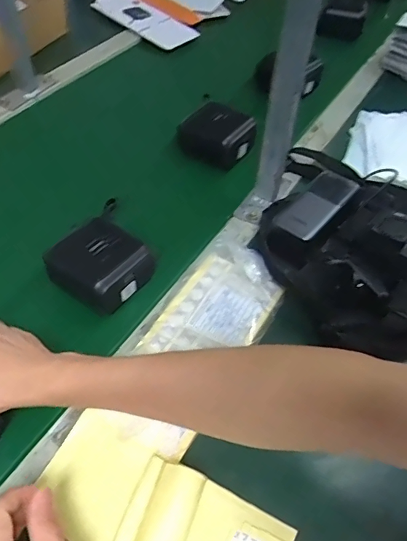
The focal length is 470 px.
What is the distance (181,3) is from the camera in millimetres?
1063

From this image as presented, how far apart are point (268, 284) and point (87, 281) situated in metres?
0.199

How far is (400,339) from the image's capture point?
1.587 ft

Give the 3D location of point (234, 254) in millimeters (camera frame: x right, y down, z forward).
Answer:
(36, -18, 543)

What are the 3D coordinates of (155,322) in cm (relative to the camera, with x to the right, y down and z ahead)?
(-5.0, 5.4, 48.5)

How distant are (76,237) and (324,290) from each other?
0.887 ft

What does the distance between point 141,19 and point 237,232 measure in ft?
2.052

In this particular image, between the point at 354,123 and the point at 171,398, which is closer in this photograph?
the point at 171,398

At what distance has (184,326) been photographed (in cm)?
48.3

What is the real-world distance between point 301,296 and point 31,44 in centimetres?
76.3

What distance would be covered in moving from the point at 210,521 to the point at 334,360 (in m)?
0.176

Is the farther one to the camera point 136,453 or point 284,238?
point 284,238

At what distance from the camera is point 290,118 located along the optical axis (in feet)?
1.802

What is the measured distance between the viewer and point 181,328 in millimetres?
482

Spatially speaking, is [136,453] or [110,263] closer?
[136,453]

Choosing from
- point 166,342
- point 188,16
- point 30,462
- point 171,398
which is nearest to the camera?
point 171,398

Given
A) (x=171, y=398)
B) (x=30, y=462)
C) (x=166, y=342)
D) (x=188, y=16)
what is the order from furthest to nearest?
(x=188, y=16) → (x=166, y=342) → (x=30, y=462) → (x=171, y=398)

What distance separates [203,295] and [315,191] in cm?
19.3

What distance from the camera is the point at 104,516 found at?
381 millimetres

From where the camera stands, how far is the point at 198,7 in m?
1.041

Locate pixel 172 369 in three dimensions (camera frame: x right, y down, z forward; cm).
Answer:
(-2.3, 7.2, 33.9)

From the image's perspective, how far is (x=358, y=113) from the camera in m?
0.767

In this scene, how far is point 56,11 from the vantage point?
88.6 centimetres
